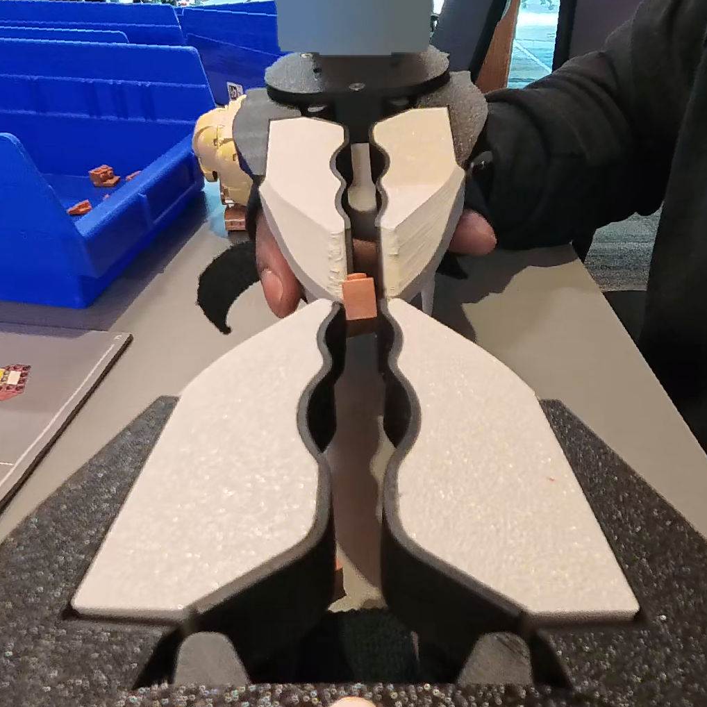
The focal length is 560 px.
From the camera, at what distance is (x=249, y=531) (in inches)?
2.83

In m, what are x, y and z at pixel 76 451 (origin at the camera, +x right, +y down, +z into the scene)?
(-0.117, 0.042, 0.238)

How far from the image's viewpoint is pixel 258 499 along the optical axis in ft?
0.250

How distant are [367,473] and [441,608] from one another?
0.163 metres

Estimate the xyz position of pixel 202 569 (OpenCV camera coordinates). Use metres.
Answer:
(-0.018, 0.026, 0.067)

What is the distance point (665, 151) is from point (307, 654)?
0.366 metres

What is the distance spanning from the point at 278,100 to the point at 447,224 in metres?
0.095

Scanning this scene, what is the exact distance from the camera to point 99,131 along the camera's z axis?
0.456 m

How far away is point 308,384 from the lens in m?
0.098

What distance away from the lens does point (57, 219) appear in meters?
0.278

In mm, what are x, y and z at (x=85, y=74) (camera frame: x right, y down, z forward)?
(-206, -214, 434)

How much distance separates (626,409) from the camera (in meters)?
0.261

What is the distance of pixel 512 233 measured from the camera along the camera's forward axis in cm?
36.8

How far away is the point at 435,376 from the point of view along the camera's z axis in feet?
0.327

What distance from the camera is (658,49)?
1.115 ft
